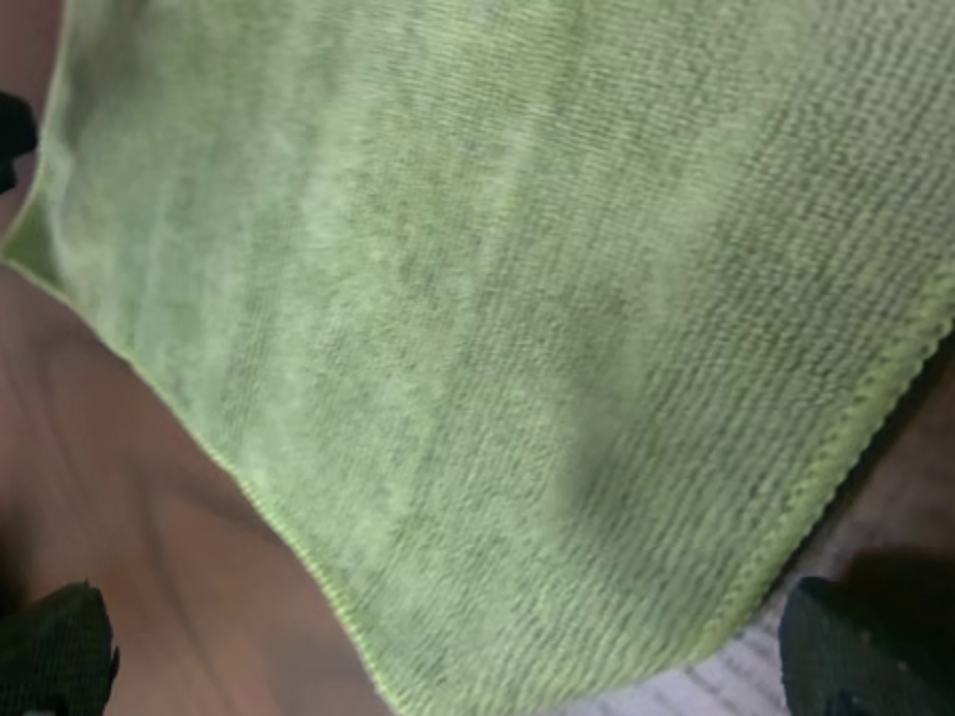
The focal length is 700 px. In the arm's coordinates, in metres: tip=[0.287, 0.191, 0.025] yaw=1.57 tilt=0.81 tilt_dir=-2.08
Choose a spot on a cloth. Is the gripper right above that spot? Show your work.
Cloth: at (524, 263)
Spot straight below the gripper: (585, 565)
Gap right in the image ~ -0.015 m
Gap up in the image ~ 0.054 m
Image right, in the arm's axes = (cos(yaw), sin(yaw)) = (cos(1.57), sin(1.57)) = (0.001, 1.000)
Image up, in the arm's axes = (-sin(yaw), cos(yaw)) = (-1.000, 0.001)
Move = gap right * image right + gap up * image up = -0.015 * (0.001, 1.000) + 0.054 * (-1.000, 0.001) = (-0.054, -0.015) m
Target = tip + move = (0.287, 0.191) + (-0.054, -0.015) = (0.233, 0.176) m
Distance to move = sqrt((-0.054)**2 + (-0.015)**2) = 0.056 m
Lined up (within 0.02 m)? 0.056 >= 0.02, so no
